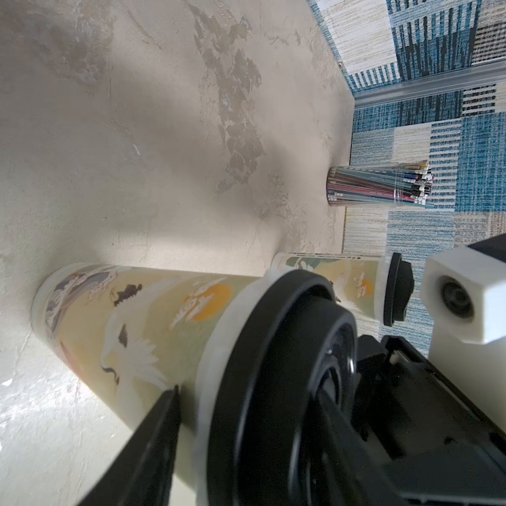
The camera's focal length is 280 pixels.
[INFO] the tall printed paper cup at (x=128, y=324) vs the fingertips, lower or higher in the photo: higher
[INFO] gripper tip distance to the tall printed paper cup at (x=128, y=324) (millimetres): 53
